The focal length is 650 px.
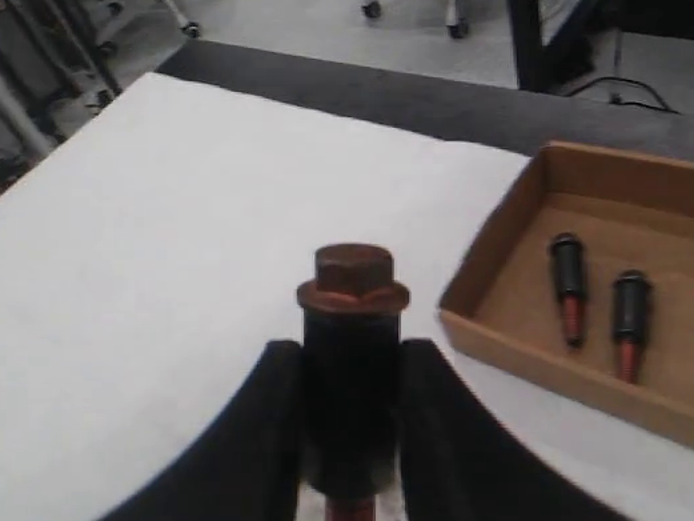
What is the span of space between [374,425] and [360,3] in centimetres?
225.1

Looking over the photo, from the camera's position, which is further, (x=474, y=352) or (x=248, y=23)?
(x=248, y=23)

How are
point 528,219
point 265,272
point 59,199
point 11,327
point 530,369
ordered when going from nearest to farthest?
point 530,369 → point 528,219 → point 265,272 → point 11,327 → point 59,199

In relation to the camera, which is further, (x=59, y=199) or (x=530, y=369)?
(x=59, y=199)

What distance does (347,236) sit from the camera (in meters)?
0.500

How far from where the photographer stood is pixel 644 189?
16.67 inches

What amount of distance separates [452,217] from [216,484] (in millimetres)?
419

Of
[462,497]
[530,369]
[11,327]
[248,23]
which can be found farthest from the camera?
[248,23]

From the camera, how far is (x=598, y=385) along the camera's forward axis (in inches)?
13.31

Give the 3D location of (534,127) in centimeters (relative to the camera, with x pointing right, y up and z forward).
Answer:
(15.0, 10.6, 51.5)

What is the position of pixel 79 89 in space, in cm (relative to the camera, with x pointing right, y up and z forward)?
(-97.3, 62.0, 235.1)

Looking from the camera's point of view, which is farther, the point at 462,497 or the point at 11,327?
the point at 11,327

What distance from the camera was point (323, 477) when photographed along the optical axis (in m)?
0.115

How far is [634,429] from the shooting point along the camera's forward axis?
351mm

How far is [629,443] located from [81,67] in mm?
2464

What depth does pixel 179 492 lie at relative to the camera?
0.074 metres

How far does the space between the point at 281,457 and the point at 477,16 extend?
2.004 metres

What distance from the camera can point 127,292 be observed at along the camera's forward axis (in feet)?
1.756

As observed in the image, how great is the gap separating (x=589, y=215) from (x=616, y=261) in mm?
42

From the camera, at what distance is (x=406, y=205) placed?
0.502 m

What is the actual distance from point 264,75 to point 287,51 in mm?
1517

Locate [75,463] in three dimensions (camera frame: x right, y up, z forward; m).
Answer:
(-0.179, -0.132, 0.446)

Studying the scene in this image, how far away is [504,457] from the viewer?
8.2cm
